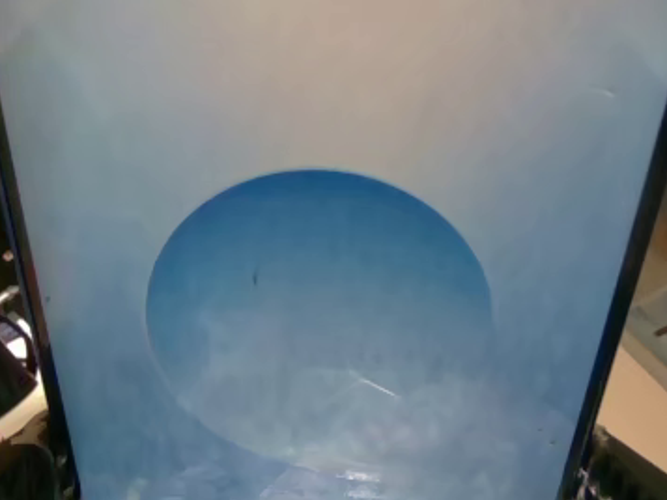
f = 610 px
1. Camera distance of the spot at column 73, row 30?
The camera is 6.6 cm from the spot at column 73, row 30.
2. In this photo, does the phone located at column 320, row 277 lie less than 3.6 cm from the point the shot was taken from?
no
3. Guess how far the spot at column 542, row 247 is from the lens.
It's about 7.5 cm away.
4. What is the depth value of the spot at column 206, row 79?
6.8 cm or so.
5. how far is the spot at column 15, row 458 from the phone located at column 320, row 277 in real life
Around 4.9 cm.
